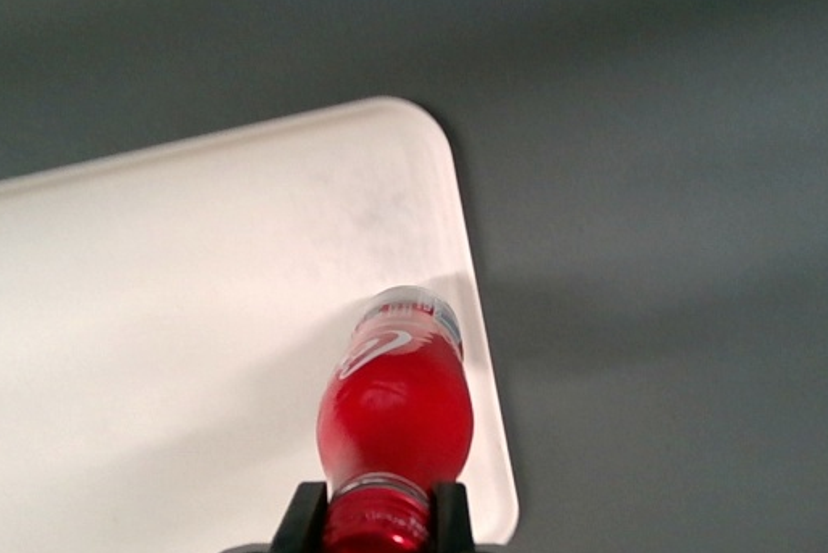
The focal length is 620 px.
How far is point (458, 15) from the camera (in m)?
0.312
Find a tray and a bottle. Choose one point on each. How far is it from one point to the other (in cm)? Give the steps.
Tray: pixel (120, 329), depth: about 34.6 cm
Bottle: pixel (395, 413), depth: about 17.5 cm
Gap in the image plane: about 16.0 cm
Depth gap = 34.6 - 17.5 = 17.1 cm
Distance = sqrt(gap in the image plane^2 + depth gap^2) = sqrt(16.0^2 + 17.1^2) = 23.4 cm
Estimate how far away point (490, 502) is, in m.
0.365
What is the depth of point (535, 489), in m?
0.367
